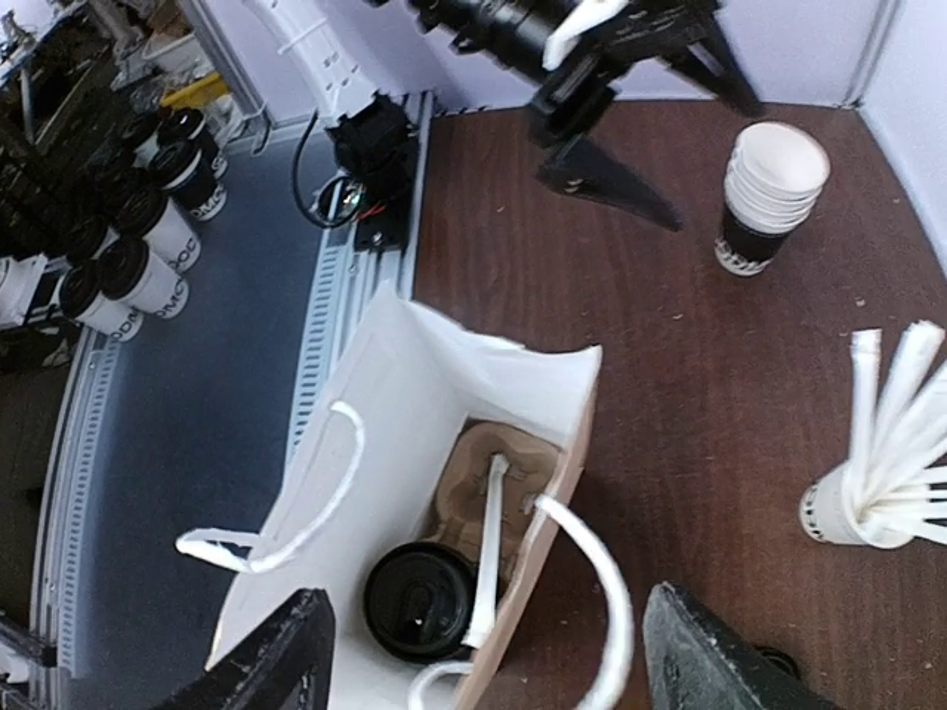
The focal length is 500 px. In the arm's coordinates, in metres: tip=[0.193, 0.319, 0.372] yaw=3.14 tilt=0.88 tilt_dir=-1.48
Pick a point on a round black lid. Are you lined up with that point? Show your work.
Round black lid: at (422, 585)
Where the gripper would land if lowered vertically: (536, 592)
Offset right in the image: about -0.072 m
Offset up in the image: about 0.008 m
Image right, in the arm's axes = (cos(yaw), sin(yaw)) = (cos(3.14), sin(3.14)) = (-1.000, 0.002)
Image up, in the arm's axes = (-sin(yaw), cos(yaw)) = (-0.002, -1.000)
Move = offset right * image right + offset up * image up = -0.072 * (-1.000, 0.002) + 0.008 * (-0.002, -1.000) = (0.072, -0.008) m
Goal = tip + move = (0.193, 0.319) + (0.072, -0.008) = (0.265, 0.311) m
Length of the move = sqrt(0.072^2 + (-0.008)^2) = 0.072 m
Lined up (within 0.02 m)? 0.072 >= 0.02, so no
